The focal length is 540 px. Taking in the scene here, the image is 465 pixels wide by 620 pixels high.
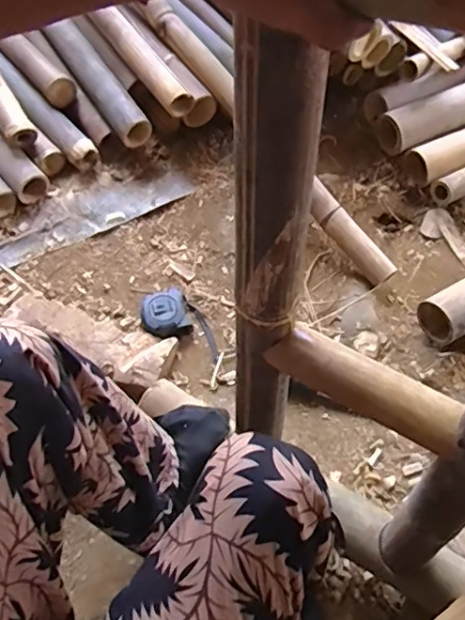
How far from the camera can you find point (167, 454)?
2.342 feet

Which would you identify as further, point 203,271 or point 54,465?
point 203,271

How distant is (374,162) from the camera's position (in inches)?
46.32

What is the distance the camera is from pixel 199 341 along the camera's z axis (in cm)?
96.1

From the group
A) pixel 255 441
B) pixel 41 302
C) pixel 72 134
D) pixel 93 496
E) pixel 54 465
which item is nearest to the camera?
pixel 255 441

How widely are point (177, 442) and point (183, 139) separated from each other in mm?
681

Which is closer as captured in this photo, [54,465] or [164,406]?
[54,465]

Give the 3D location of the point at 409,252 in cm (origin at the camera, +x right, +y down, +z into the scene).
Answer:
(35.2, -11.5, 107.4)

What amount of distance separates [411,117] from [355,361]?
80.9 centimetres

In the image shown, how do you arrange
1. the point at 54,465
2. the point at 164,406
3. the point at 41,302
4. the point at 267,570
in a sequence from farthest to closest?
the point at 41,302, the point at 164,406, the point at 54,465, the point at 267,570

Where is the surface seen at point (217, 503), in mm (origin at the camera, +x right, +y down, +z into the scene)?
(-12, 154, 433)

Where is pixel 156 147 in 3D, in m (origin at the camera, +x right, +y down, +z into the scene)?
(-0.162, -0.347, 1.158)

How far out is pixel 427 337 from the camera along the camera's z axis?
38.45 inches

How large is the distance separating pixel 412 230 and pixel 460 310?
10.36 inches

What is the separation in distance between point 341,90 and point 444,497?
978 mm

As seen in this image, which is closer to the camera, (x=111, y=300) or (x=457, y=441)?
(x=457, y=441)

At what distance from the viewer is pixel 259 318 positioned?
19.37 inches

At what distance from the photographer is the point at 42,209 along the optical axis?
3.466ft

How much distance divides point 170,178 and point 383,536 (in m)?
0.777

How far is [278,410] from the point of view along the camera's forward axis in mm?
623

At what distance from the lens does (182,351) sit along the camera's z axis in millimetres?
947

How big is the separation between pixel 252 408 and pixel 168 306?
1.265 feet

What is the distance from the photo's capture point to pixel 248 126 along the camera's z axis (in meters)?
0.354
